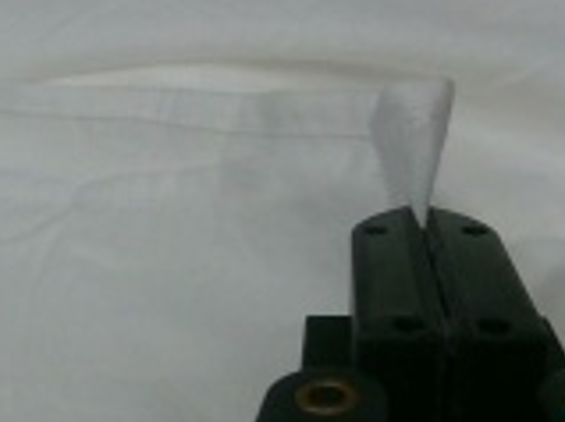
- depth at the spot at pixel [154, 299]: 7 inches
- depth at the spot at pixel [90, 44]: 10 inches
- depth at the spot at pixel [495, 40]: 9 inches
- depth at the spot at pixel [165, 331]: 7 inches
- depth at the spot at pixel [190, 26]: 10 inches
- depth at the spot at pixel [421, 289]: 4 inches
